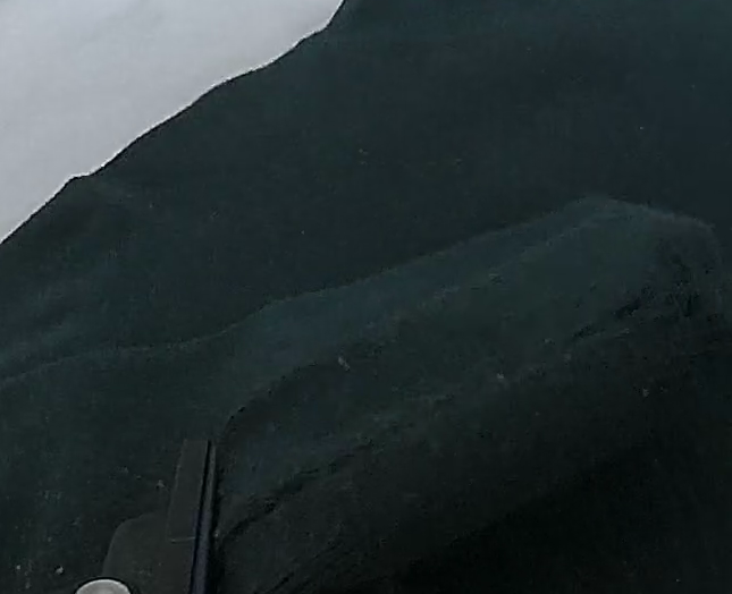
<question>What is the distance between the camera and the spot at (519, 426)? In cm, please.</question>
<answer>About 10 cm from the camera.</answer>
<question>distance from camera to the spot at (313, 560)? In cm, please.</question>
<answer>Somewhere near 9 cm.</answer>
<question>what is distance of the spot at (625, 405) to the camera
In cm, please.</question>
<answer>Looks like 10 cm.</answer>
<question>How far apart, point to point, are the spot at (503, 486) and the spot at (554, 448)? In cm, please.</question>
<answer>Looks like 1 cm.</answer>
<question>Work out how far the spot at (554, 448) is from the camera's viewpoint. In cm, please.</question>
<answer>Depth: 10 cm.</answer>
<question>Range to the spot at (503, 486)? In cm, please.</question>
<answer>Around 10 cm.</answer>
